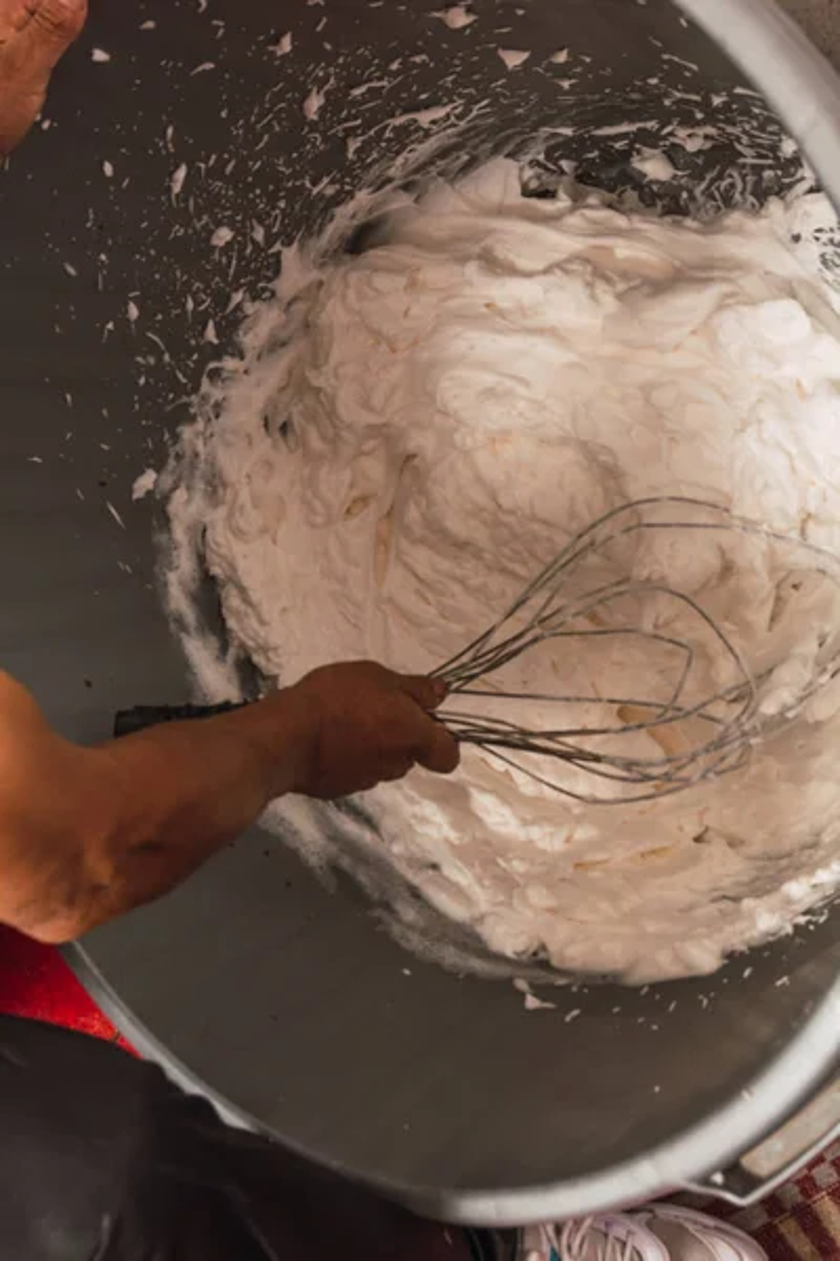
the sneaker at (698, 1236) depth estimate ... 104.6 cm.
